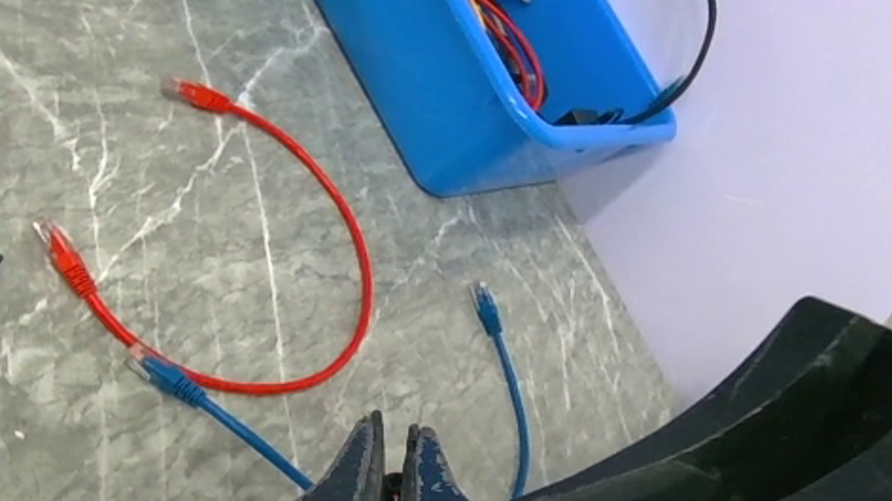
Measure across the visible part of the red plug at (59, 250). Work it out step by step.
Actual size ~ 4.7 cm
Edges: (39, 221), (93, 296)
Size in pixels = sqrt((93 - 39)**2 + (296 - 221)**2) = 92 px
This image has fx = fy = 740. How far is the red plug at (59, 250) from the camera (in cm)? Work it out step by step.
Depth = focal length * actual size / size in pixels = 740 * 4.7 / 92 = 37.8 cm
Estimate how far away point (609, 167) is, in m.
0.780
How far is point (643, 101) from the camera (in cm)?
72.5
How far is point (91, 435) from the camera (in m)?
0.340
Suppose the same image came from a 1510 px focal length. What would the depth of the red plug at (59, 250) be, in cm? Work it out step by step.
Depth = focal length * actual size / size in pixels = 1510 * 4.7 / 92 = 77.1 cm
